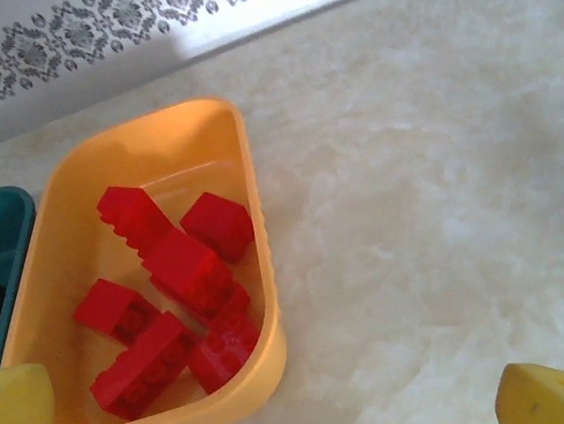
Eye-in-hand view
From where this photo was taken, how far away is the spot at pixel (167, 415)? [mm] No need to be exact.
206 mm.
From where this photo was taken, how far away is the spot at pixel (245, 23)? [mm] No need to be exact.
527 mm.
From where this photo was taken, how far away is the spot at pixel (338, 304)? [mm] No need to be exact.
289 mm.
